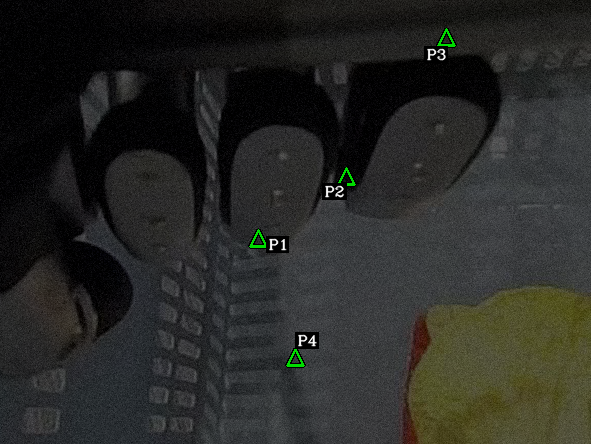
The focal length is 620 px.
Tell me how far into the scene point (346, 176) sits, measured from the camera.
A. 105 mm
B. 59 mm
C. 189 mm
A.
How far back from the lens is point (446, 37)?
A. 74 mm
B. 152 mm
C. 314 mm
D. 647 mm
A.
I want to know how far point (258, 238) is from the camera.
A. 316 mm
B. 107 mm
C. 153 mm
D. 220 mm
B.
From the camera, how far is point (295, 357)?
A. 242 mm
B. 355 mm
B.
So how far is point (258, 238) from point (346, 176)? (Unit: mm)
17 mm
